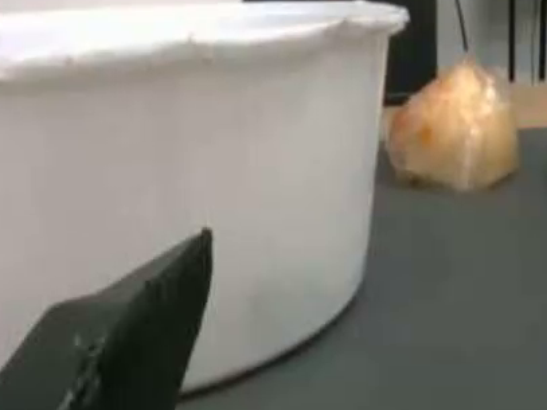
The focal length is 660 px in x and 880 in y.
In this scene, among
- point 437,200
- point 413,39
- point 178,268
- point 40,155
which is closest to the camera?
point 178,268

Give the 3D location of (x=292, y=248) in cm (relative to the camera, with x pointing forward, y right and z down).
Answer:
(25.3, 0.8, 1.2)

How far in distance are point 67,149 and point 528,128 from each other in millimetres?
449

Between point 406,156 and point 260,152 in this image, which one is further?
point 406,156

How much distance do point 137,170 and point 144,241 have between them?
0.76 inches

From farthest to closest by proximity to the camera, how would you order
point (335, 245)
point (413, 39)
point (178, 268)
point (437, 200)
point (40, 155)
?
point (413, 39), point (437, 200), point (335, 245), point (40, 155), point (178, 268)

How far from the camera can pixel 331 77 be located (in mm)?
239

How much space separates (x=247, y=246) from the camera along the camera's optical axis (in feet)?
0.794

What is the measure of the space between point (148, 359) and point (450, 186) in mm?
343

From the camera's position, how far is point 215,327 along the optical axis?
24.9 cm

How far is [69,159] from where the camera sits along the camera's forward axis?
21.8 cm

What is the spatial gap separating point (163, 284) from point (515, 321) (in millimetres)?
209

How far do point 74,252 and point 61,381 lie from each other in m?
0.142

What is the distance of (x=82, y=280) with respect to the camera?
0.234 metres

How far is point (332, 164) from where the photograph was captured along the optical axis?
253mm

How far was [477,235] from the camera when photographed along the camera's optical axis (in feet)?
1.204

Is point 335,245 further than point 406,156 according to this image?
No

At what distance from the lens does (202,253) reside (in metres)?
0.131

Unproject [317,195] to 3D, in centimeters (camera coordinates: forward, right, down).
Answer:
(25.3, 1.8, -0.3)

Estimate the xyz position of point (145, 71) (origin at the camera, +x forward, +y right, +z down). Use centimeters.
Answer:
(21.0, -3.7, -2.9)

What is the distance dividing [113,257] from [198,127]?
44mm

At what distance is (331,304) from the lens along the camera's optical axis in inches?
11.17

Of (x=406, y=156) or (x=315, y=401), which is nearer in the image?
(x=315, y=401)
